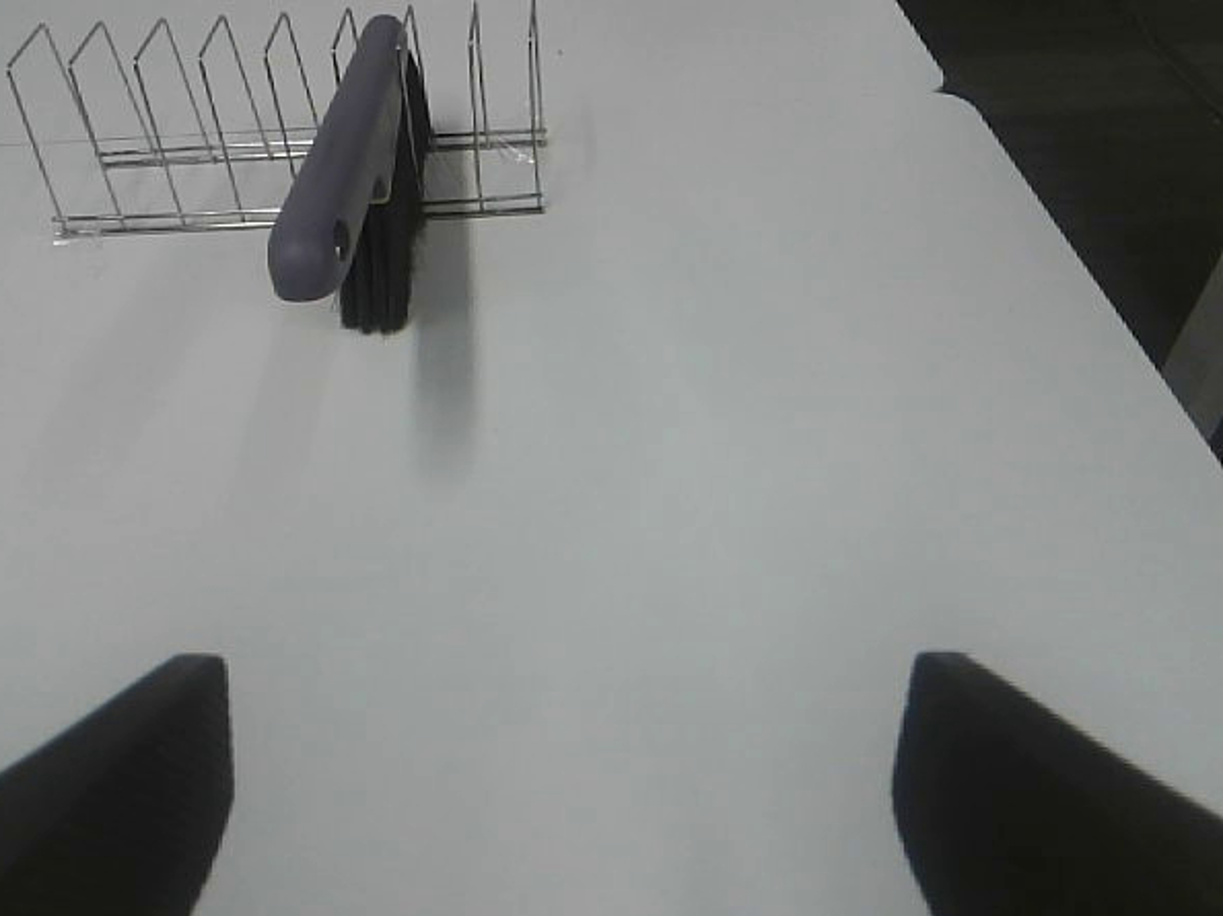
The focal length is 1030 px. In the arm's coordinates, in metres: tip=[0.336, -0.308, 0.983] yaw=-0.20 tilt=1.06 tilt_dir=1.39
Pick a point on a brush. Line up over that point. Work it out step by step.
Brush: at (348, 167)
Where the gripper would land: below the image
Gap right in the image ≈ -0.092 m
Gap up in the image ≈ 0.331 m
Image right, in the arm's axes = (cos(yaw), sin(yaw)) = (cos(-0.20), sin(-0.20)) = (0.980, -0.199)
Image up, in the arm's axes = (-sin(yaw), cos(yaw)) = (0.199, 0.980)
Move = gap right · image right + gap up · image up = -0.092 · (0.980, -0.199) + 0.331 · (0.199, 0.980) = (-0.024, 0.343) m
New position = tip + move = (0.336, -0.308) + (-0.024, 0.343) = (0.312, 0.035) m
Length of the move = √((-0.024)² + 0.343²) = 0.344 m
Lined up already (within 0.02 m)? 0.344 ≥ 0.02, so no
